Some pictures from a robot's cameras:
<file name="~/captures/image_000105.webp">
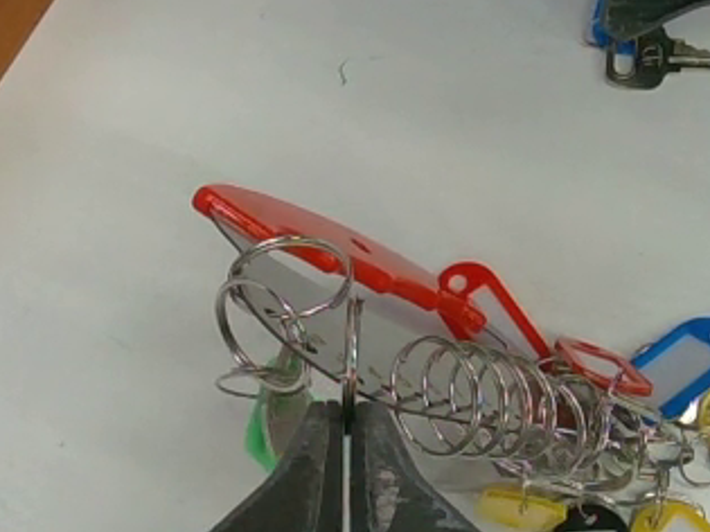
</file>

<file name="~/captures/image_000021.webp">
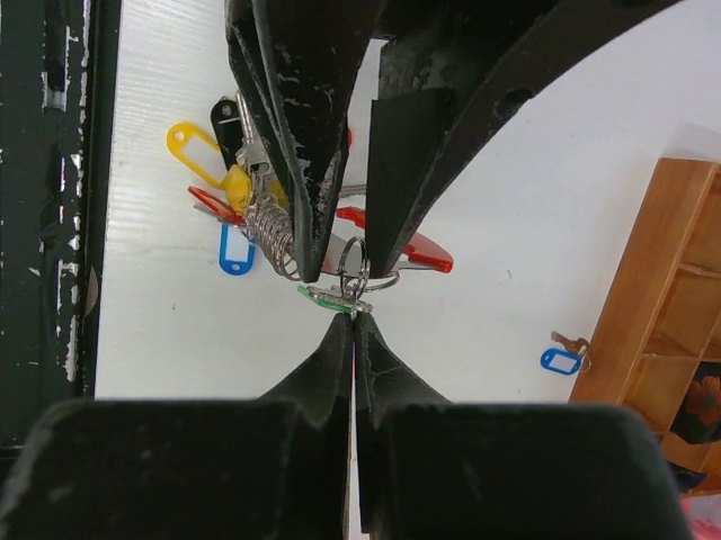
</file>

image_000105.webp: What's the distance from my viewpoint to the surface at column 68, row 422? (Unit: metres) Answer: roughly 0.290 m
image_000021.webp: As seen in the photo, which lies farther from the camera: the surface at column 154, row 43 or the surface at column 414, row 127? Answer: the surface at column 154, row 43
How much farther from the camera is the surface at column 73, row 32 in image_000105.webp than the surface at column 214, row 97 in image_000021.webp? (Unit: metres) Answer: 0.078 m
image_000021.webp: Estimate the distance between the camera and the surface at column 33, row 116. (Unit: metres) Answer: roughly 0.238 m
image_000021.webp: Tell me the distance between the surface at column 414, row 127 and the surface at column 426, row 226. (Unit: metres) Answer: roughly 0.223 m
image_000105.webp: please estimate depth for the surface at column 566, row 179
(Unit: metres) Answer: roughly 0.291 m
